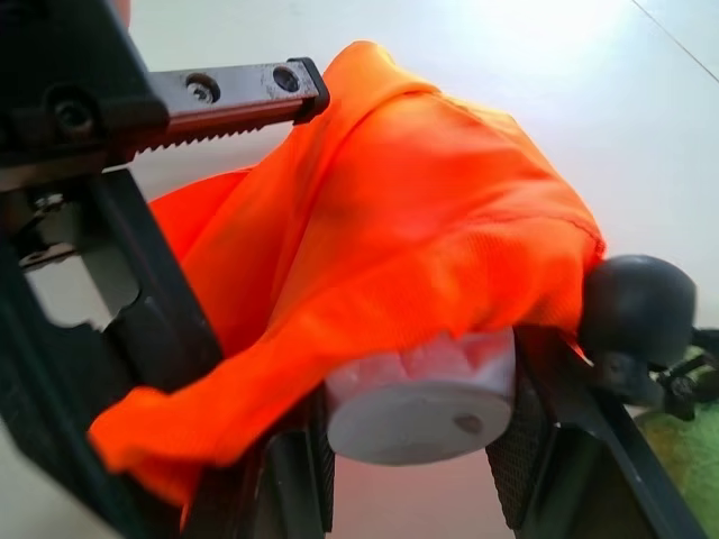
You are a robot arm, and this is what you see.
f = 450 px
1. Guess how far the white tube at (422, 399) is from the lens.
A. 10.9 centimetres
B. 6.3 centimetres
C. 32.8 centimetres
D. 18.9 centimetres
B
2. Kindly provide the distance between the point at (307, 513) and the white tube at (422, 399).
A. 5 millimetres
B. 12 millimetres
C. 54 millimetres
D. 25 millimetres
D
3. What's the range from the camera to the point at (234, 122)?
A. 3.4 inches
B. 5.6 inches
A
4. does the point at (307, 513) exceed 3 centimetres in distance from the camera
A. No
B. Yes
B
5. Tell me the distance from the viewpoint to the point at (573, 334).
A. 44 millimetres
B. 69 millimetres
B
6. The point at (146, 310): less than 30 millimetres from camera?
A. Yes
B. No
B
